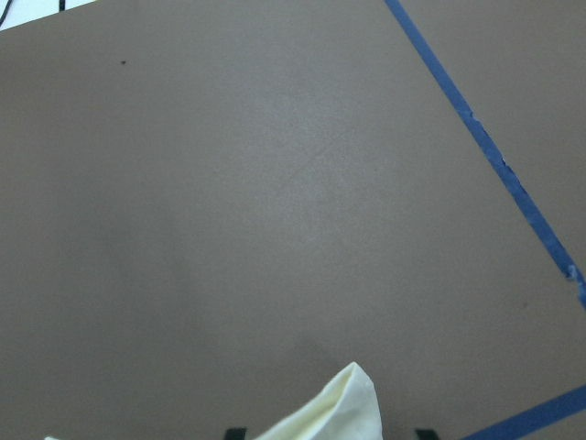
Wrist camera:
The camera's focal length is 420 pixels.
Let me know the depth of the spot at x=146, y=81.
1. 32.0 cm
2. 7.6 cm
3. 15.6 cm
1.
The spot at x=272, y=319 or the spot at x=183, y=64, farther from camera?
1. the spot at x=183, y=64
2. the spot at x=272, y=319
1.
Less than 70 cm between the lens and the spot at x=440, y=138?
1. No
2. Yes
2.
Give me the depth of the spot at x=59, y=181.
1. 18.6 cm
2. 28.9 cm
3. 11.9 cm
2.
